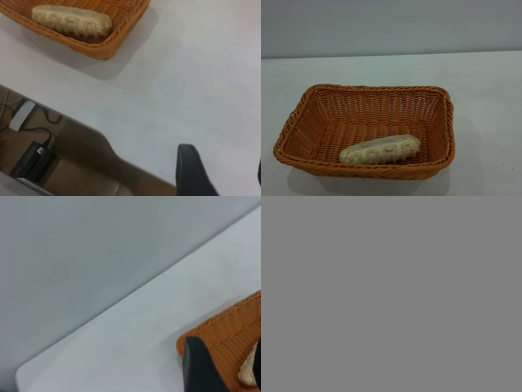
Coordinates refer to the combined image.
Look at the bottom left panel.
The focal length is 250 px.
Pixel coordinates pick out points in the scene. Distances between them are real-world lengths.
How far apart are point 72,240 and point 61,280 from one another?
0.424 ft

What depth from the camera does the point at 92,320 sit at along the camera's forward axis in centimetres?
86.5

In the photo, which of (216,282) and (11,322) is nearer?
(11,322)

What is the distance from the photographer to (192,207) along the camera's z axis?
31.48 inches

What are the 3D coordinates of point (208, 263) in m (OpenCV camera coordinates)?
(0.259, -0.117, 0.864)

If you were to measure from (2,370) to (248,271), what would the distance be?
0.858 metres

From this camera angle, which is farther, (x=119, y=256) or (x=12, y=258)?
(x=119, y=256)

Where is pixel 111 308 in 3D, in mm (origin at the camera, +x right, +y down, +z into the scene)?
(-77, 39, 868)

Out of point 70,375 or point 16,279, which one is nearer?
point 16,279

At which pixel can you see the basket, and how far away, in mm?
[228,331], 665 mm

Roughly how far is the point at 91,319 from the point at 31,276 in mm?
282

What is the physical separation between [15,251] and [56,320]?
0.934ft

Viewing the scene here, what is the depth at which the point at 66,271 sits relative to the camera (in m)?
0.703

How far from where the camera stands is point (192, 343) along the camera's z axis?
11.4 cm

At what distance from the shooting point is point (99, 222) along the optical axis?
2.164 feet

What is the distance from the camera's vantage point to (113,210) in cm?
65.7

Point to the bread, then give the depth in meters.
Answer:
[247, 371], 0.579 meters

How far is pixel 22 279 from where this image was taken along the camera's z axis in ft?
2.129

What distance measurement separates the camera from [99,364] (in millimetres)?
756
